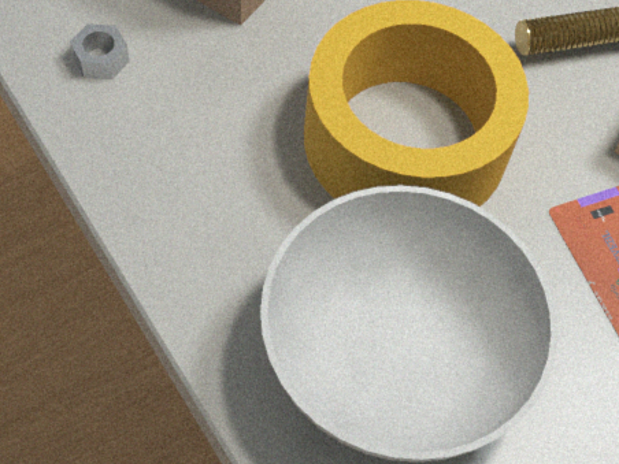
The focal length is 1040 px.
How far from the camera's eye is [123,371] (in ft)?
4.81

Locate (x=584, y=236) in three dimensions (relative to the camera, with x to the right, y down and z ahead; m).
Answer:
(0.139, 0.002, 0.518)

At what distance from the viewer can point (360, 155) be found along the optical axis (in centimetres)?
47.8

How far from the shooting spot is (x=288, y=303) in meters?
0.46

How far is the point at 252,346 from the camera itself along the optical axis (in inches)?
18.88

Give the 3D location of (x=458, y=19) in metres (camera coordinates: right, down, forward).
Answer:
(0.076, -0.108, 0.522)

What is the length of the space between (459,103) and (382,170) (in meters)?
0.10

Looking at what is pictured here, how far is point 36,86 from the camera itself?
0.55 m

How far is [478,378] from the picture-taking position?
469 millimetres

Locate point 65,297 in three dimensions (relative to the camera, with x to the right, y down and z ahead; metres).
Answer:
(-0.352, 0.095, 1.517)

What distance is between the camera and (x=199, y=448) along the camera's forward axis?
4.653 feet

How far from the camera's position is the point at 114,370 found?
1.47 metres

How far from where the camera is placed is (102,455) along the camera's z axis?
4.615 ft
